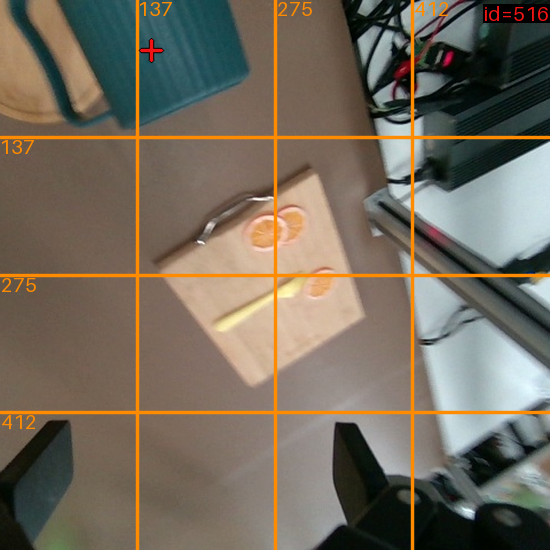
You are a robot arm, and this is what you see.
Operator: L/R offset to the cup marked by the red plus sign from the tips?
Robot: left 2.8 centimeters
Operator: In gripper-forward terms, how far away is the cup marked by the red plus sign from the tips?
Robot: 6.4 centimeters
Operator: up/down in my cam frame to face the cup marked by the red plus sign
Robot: up
